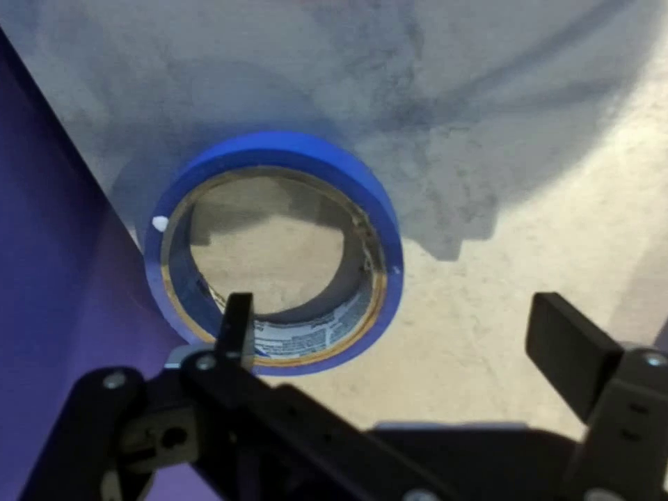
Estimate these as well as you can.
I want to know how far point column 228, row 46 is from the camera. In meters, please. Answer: It's 0.171 meters away.
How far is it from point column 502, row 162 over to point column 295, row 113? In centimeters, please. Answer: 7.6 centimeters
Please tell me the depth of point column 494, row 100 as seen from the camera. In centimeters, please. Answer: Maybe 17.8 centimeters.
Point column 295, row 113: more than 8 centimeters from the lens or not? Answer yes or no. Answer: Yes
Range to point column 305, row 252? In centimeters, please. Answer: It's about 20.5 centimeters away.
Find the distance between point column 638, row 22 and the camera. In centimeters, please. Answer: 16.6 centimeters.
